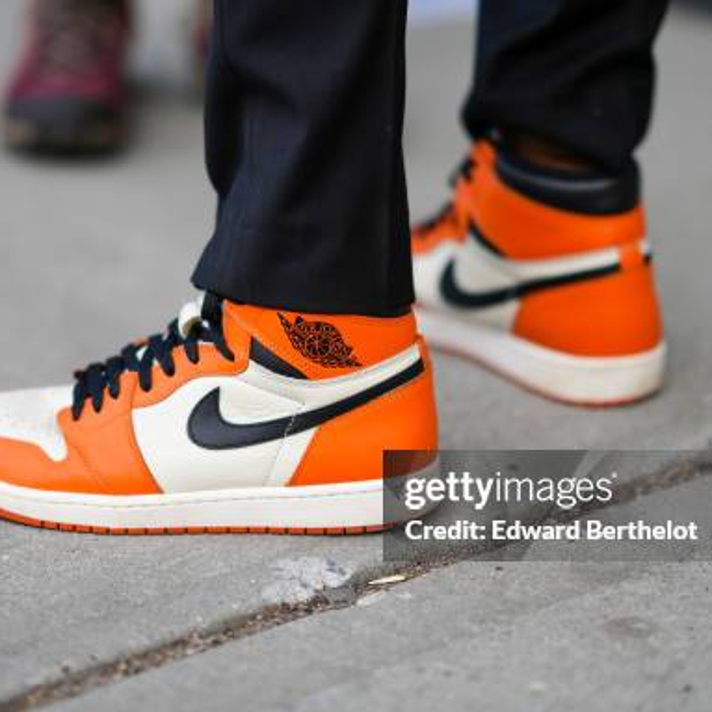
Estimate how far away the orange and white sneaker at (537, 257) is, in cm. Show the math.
Edge pixels: (474, 143), (655, 392)
Real span parallel to the image plane ≈ 18.3 cm
Apparent span = √((655 − 474)² + (392 − 143)²) = 308 px
Focal length ≈ 3340 px
Distance from the camera = focal length × real span ÷ apparent span = 3340 × 18.3 ÷ 308 = 198.4 cm
